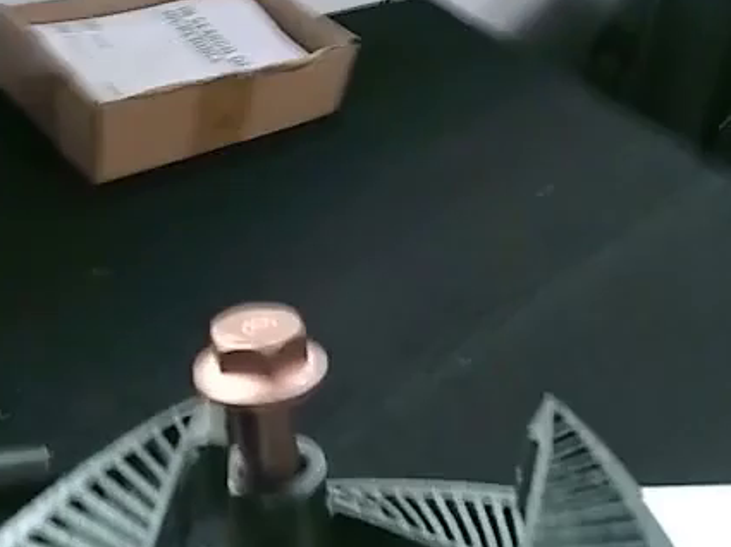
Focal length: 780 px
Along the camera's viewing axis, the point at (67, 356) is 0.332 metres out.
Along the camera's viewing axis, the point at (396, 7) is 0.637 metres out.
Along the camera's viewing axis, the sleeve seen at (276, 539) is 0.127 metres out.
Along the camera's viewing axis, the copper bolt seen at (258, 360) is 0.111 metres out.
